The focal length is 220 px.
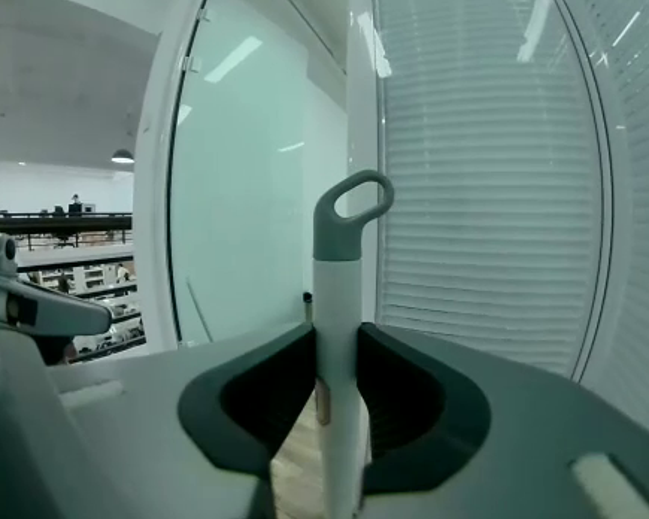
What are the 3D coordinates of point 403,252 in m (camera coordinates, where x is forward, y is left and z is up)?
(0.401, -0.145, 0.010)

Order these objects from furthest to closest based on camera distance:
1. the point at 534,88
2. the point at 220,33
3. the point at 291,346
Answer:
1. the point at 220,33
2. the point at 534,88
3. the point at 291,346

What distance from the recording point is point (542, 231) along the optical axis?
10.76 inches

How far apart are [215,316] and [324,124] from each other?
2.644m

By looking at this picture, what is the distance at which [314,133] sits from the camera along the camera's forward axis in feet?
8.099

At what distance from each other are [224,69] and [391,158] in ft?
3.856

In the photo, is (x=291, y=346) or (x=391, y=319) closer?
(x=291, y=346)

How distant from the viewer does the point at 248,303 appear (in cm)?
130.6

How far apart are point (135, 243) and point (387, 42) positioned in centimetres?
139.8

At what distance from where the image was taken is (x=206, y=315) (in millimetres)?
1087

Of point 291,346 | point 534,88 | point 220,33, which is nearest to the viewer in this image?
point 291,346

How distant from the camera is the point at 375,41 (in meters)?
0.309

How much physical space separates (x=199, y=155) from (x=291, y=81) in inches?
37.35

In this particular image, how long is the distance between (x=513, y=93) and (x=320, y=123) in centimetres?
277.9

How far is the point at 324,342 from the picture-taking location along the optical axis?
105 mm

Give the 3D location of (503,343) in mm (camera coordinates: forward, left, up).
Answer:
(334, -314, -165)

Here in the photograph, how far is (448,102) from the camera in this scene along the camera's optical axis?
0.305m

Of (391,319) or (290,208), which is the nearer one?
(391,319)

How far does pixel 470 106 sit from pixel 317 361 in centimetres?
44.3

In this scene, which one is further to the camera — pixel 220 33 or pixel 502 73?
pixel 220 33

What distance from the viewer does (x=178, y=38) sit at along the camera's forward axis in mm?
681

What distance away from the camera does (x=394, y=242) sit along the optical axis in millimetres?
406

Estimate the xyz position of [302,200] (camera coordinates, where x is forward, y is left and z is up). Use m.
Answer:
(1.606, 0.168, 0.429)
